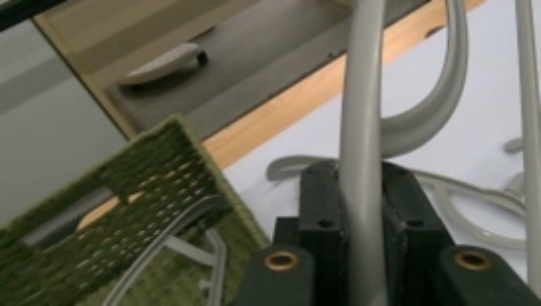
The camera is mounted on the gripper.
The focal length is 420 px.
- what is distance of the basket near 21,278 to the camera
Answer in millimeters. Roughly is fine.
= 373
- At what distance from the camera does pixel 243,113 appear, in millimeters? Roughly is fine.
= 1569
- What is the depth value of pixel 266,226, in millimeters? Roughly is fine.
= 399
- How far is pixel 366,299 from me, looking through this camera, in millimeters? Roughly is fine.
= 82
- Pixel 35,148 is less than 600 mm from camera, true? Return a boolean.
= false
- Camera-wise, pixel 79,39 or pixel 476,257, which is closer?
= pixel 476,257
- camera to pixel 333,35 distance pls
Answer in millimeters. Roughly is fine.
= 1767
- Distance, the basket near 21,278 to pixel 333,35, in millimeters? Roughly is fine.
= 1597
